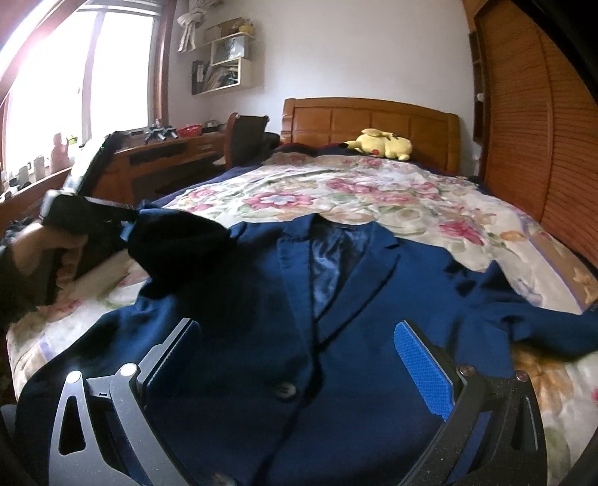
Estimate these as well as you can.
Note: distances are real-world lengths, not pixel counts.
The straight-line distance between pixel (480, 265) and pixel (446, 235) is 12.6 cm.
Pixel (230, 336) has a depth from the camera of 21.1 cm.
The camera sees pixel (406, 399) at a depth of 13.8 cm.
